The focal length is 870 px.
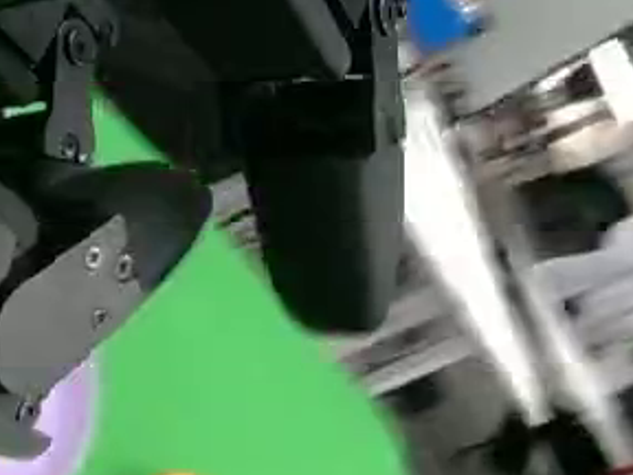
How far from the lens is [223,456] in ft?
1.817

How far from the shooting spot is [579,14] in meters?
1.432

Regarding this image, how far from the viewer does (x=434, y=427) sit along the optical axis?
3.441m

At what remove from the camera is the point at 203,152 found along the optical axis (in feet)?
3.644

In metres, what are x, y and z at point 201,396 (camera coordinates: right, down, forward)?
(-0.075, 0.102, 0.565)

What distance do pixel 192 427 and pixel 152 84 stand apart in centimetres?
60.6

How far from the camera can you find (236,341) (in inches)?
25.43

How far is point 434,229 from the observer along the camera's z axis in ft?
4.319

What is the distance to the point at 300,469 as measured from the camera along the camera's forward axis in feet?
2.113

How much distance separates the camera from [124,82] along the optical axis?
3.412 feet

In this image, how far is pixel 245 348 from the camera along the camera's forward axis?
65.6cm

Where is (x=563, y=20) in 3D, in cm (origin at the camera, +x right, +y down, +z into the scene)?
(41.3, -36.5, 144.2)

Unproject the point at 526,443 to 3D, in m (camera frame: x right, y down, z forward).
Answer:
(0.751, 0.736, 3.234)
